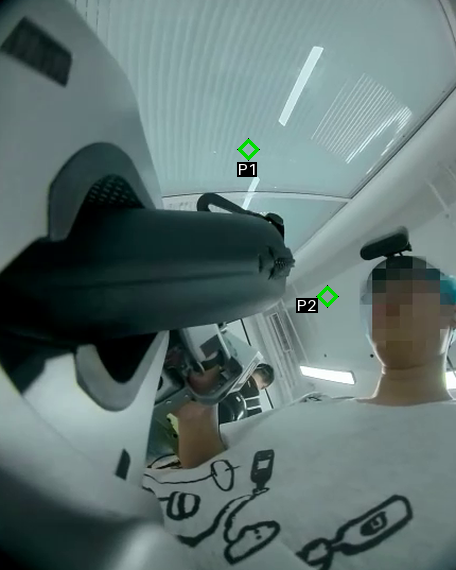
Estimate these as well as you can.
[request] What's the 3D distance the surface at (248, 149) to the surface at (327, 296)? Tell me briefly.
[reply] About 2.711 meters, straight-line.
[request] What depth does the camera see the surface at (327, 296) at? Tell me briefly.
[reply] That's 2.470 meters.
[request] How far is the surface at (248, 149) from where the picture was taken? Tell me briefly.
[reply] Close to 0.435 meters.
